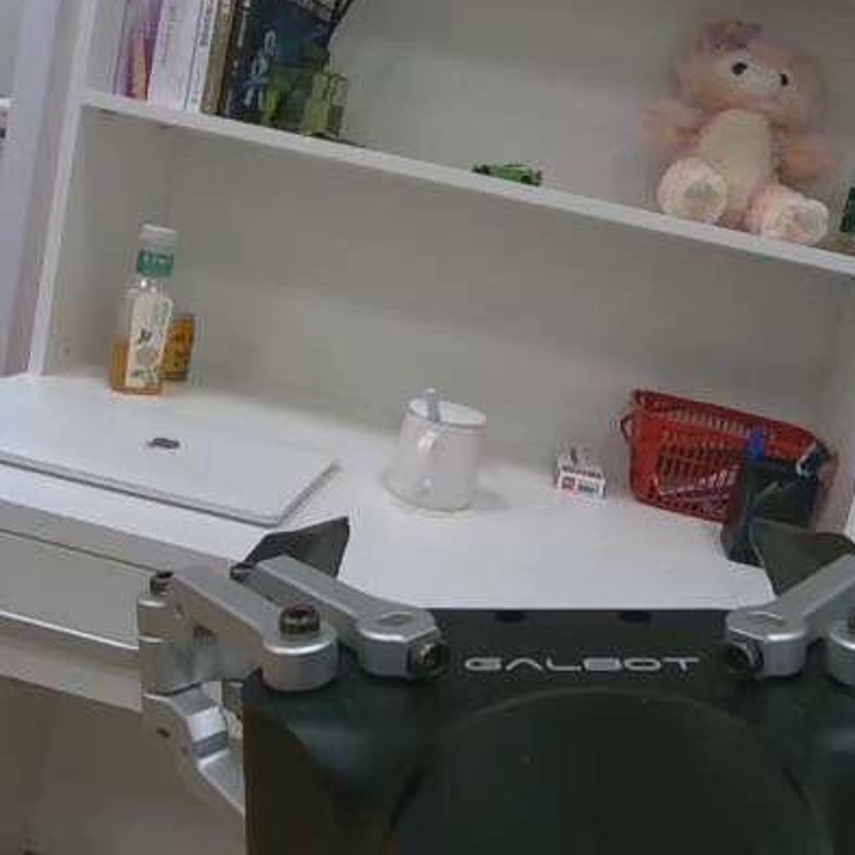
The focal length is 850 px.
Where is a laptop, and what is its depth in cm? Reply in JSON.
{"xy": [144, 452], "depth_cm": 80.4}
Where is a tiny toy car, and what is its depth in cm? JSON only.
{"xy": [508, 172], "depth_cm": 99.2}
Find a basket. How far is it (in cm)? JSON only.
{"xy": [699, 452], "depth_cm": 101.3}
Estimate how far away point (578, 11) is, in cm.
114.0
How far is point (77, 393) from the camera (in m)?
0.98
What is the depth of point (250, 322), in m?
1.23
